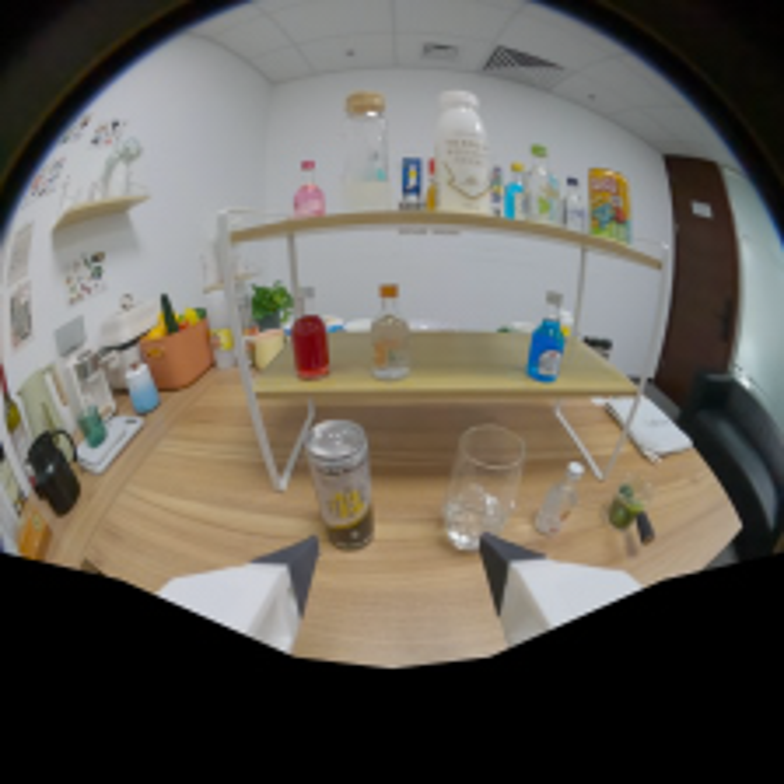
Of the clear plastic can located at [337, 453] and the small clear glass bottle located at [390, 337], the small clear glass bottle is taller.
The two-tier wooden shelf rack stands 32.2 cm high.
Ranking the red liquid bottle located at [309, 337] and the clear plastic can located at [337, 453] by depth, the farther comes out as the red liquid bottle.
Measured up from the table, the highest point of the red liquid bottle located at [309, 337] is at 25.1 cm.
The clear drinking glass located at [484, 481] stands 13.3 cm high.
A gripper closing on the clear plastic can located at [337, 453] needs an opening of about 4.7 cm.
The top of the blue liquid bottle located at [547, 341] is 25.2 cm above the table.
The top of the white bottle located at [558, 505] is 9.9 cm above the table.
